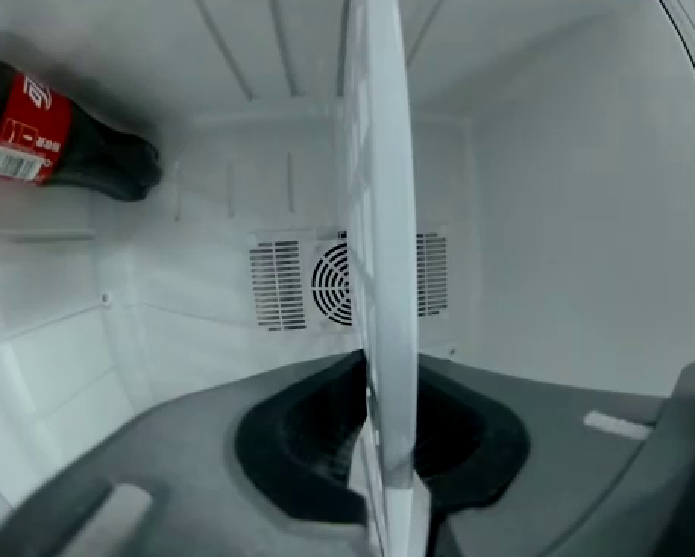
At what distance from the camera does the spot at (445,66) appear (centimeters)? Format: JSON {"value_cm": 11.5}
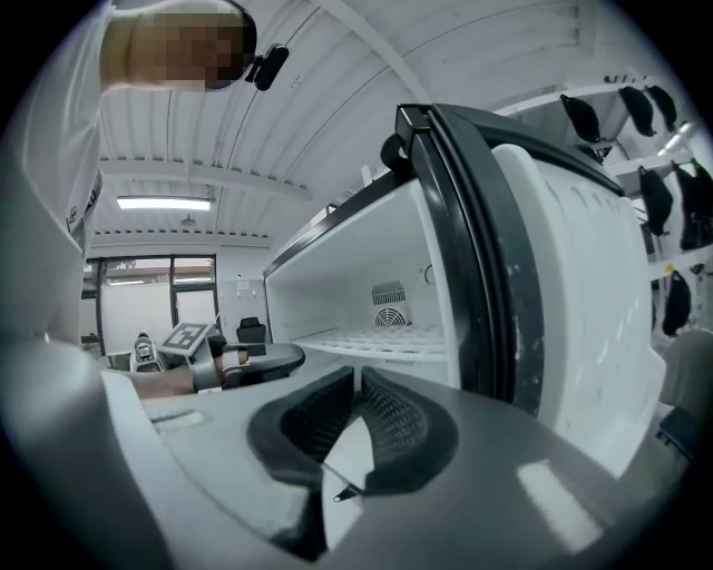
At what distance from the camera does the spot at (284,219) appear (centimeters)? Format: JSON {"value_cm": 297.1}
